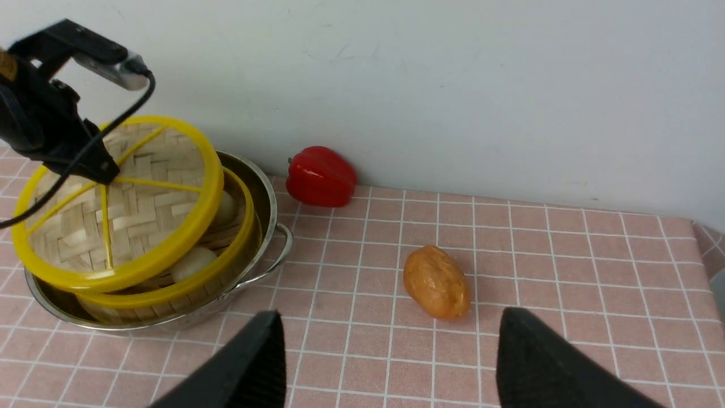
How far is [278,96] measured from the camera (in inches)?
25.85

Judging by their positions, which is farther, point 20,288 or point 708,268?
point 708,268

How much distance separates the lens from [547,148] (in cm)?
65.0

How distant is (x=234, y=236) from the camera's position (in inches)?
22.45

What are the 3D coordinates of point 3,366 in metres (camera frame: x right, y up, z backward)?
(-0.406, -0.168, -0.562)

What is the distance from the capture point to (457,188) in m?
0.727

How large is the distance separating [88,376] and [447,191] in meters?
0.494

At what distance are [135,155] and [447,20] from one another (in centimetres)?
35.8

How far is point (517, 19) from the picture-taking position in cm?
53.3

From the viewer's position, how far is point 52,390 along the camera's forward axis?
543mm

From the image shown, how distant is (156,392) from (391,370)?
246 mm

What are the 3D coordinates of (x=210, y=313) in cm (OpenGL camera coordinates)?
(-18.2, -11.2, -57.6)

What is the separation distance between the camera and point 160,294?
523mm

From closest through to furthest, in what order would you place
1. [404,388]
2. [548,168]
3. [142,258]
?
[142,258], [404,388], [548,168]

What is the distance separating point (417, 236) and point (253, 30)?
0.319 meters

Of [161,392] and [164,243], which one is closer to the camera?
[164,243]

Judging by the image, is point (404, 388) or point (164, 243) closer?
point (164, 243)

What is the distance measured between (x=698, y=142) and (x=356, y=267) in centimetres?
43.2

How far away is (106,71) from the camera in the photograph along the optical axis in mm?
439

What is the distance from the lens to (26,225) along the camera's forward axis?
1.626 feet

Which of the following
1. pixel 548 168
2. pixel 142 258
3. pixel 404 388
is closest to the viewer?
pixel 142 258

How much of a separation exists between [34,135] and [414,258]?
38.2 centimetres

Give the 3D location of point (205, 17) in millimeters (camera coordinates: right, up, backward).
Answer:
(-191, 223, -588)
